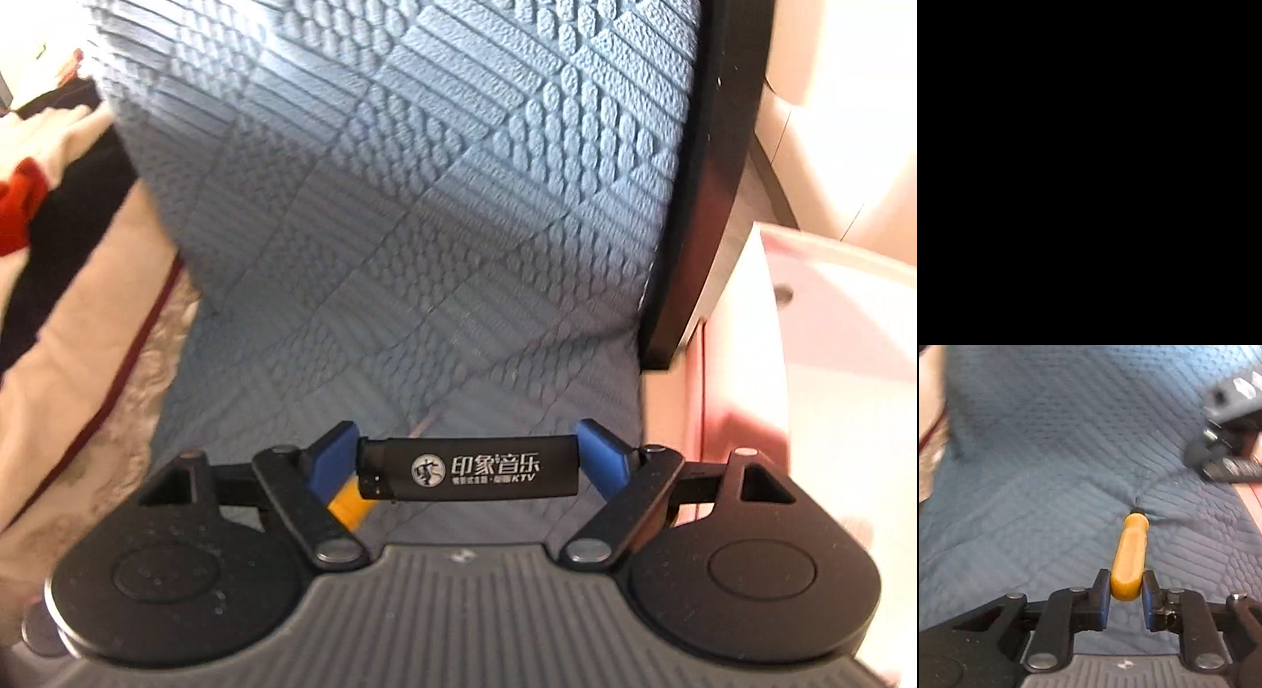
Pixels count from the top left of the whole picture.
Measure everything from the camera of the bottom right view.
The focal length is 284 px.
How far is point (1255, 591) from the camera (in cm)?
24.5
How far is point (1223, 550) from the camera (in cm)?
27.4
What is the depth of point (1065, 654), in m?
0.063
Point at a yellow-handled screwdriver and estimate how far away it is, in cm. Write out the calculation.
Location: (1129, 558)
Edge pixels: (1115, 555), (1145, 559)
Apparent span = √((1145 − 1115)² + (559 − 555)²) = 30 px
Real span ≈ 1.6 cm
Distance = focal length × real span ÷ apparent span = 284 × 1.6 ÷ 30 = 15.1 cm
